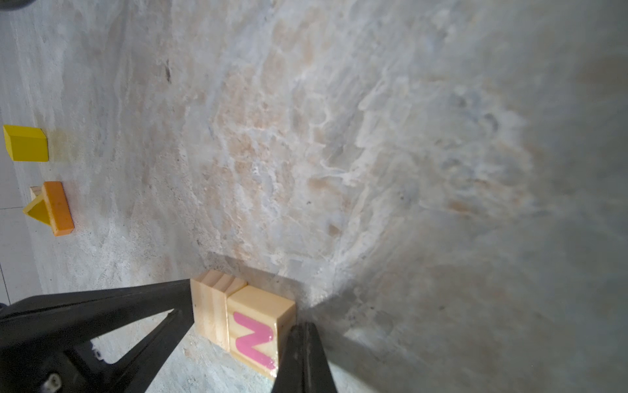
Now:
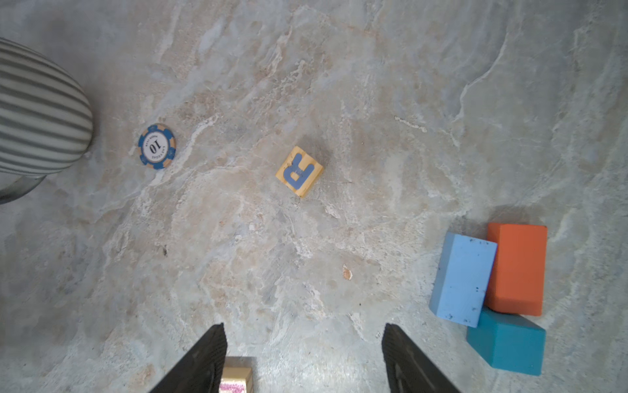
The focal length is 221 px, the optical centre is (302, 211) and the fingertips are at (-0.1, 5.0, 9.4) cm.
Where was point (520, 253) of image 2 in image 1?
out of view
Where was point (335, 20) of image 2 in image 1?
out of view
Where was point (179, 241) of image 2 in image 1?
[183, 45]
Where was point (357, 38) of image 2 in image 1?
out of view
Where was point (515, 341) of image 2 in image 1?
out of view
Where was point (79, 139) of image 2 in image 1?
out of view
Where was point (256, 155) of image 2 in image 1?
out of view
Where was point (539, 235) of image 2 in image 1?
out of view
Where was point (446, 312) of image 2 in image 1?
out of view
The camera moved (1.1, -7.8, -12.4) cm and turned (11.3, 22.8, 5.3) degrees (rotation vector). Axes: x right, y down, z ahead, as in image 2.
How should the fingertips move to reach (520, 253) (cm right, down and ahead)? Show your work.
Same point in image 1: out of view, so can't triangulate
Depth by eye ~ 15.9 cm
Right of the camera ~ 15.8 cm
Down from the camera ~ 2.8 cm
From the fingertips = (right, down, depth) - fingertips = (15.8, 2.8, 15.9) - (-0.1, 5.0, 9.4) = (15.9, -2.2, 6.5) cm
Is that point where the fingertips would close? no
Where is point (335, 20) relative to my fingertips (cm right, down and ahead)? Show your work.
Same point in image 1: out of view, so can't triangulate
Depth by eye ~ 19.0 cm
Right of the camera ~ 2.8 cm
Down from the camera ~ -15.4 cm
From the fingertips = (right, down, depth) - fingertips = (2.8, -15.4, 19.0) - (-0.1, 5.0, 9.4) = (2.9, -20.4, 9.6) cm
Is that point where the fingertips would close? no
